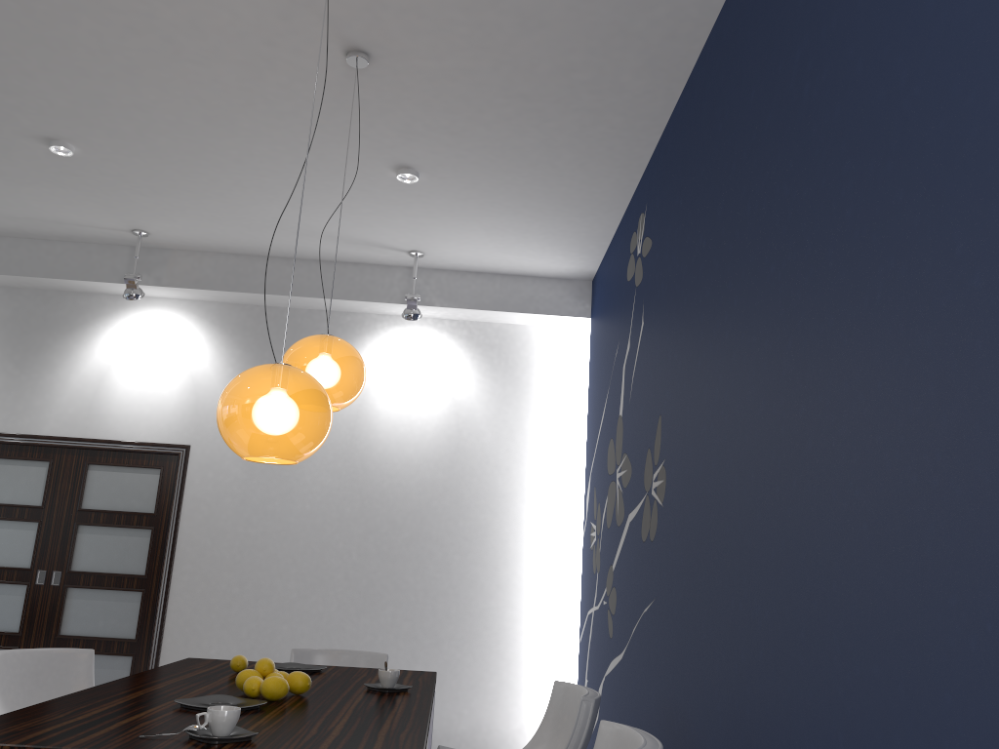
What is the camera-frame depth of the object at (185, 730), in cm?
212.7
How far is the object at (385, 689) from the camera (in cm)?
323.9
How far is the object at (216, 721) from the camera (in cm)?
214.8
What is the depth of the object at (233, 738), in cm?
215.0
